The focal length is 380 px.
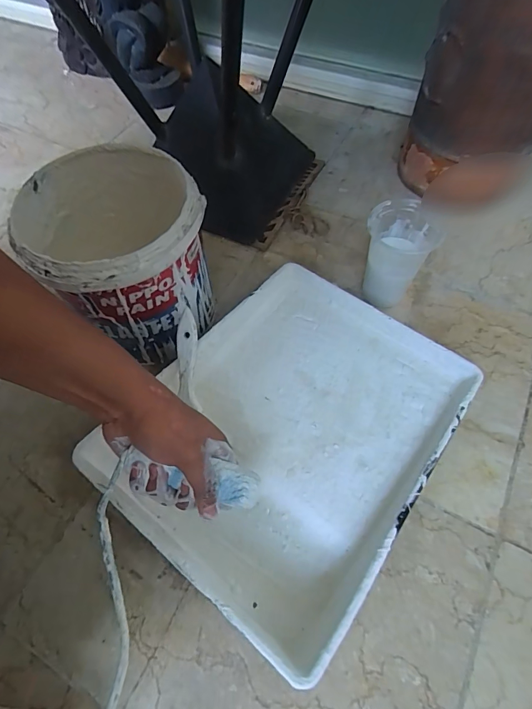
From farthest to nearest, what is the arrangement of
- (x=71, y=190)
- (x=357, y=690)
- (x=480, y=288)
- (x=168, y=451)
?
(x=480, y=288) > (x=71, y=190) > (x=357, y=690) > (x=168, y=451)

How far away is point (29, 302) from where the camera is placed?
0.893 ft

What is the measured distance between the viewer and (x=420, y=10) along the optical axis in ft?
2.833

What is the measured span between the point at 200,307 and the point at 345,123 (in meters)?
0.527

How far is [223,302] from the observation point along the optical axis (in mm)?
557

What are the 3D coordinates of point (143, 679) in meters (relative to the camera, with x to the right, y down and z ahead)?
(-0.110, 0.293, 0.346)

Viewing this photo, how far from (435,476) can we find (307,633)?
0.667 feet

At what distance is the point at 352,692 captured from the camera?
0.336 metres

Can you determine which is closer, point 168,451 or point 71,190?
point 168,451

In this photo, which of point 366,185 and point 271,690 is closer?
point 271,690

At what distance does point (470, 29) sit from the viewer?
434mm

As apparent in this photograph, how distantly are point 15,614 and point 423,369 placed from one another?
498 mm

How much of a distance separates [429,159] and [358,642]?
2.050 ft

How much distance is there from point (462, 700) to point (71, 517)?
0.406 meters

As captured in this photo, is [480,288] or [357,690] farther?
[480,288]

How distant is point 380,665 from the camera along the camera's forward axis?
0.344 metres

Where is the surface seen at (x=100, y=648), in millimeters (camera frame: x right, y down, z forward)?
(-155, 275, 358)

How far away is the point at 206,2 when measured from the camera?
40.17 inches

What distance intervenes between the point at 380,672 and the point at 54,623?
30.8cm

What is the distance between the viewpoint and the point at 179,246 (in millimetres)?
360

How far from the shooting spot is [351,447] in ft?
1.367

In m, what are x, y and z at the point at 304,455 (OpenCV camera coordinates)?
(0.042, 0.109, 0.416)

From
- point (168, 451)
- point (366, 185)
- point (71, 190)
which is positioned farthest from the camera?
point (366, 185)
